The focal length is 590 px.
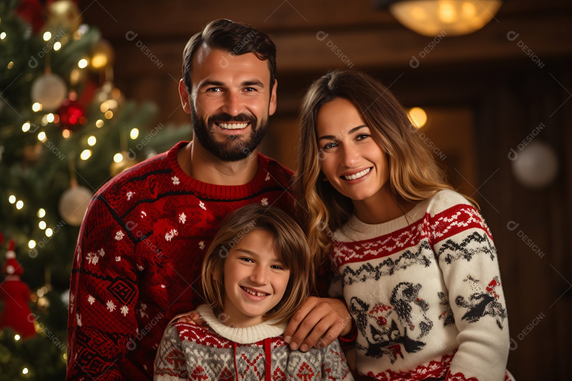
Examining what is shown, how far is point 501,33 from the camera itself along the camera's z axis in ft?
13.3

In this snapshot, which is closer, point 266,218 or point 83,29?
point 266,218

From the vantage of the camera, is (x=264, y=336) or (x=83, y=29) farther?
(x=83, y=29)

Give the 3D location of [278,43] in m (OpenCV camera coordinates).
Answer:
(-0.05, -1.02, 4.10)

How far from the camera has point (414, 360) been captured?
68.4 inches

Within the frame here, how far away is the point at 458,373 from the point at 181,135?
6.25 ft

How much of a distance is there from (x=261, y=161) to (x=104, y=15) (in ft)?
8.32

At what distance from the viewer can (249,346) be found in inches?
69.3

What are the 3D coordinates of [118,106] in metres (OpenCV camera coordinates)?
(-0.89, -0.45, 3.15)

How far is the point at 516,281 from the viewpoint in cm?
494

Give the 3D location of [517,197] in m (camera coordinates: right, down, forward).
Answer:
(1.96, 0.06, 4.98)

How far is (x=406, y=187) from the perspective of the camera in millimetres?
1824

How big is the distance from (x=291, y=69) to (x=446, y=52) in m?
1.08

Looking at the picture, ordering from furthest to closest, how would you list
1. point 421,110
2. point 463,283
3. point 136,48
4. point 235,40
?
point 421,110
point 136,48
point 235,40
point 463,283

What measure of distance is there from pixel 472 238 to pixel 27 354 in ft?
6.18

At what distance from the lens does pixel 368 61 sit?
13.5ft

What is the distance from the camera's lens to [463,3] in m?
2.32

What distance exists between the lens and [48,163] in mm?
2820

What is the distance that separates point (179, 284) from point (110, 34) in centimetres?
274

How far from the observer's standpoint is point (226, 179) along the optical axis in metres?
2.04

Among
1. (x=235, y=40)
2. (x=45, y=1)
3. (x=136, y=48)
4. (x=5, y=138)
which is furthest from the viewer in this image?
(x=136, y=48)

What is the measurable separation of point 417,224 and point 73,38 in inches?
80.5
